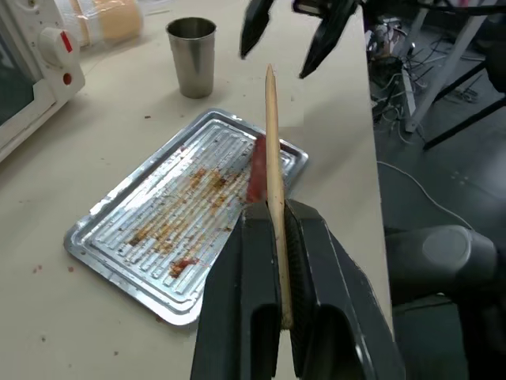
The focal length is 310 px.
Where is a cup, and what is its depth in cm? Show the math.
Position in the image: (193, 56)
Edges: (174, 61), (214, 52)
Size in pixels = sqrt((214 - 174)^2 + (61 - 52)^2) = 41 px
Physical size: about 5.0 cm
Distance from the camera = focal length * physical size / size in pixels = 310 * 5.0 / 41 = 37.8 cm
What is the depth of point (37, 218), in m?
0.278
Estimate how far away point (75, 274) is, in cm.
24.4
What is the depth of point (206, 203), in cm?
29.0
